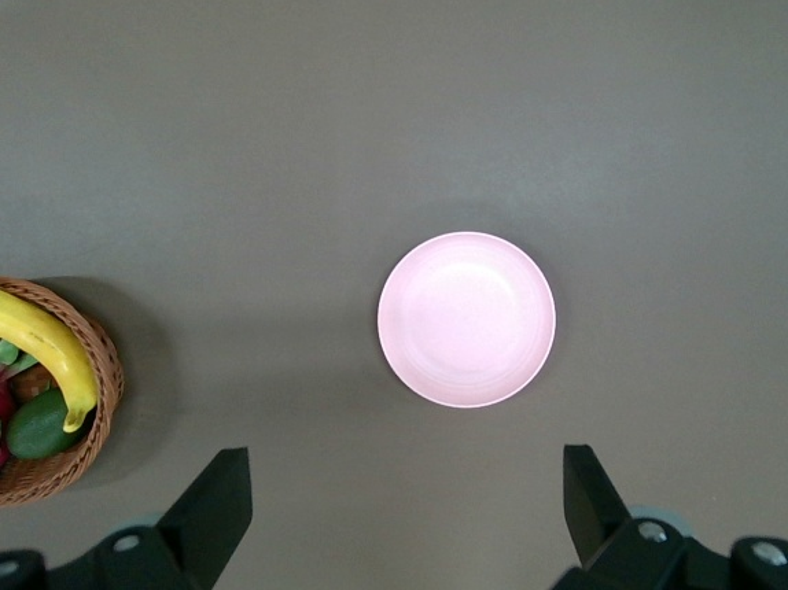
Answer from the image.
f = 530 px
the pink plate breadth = 195 mm
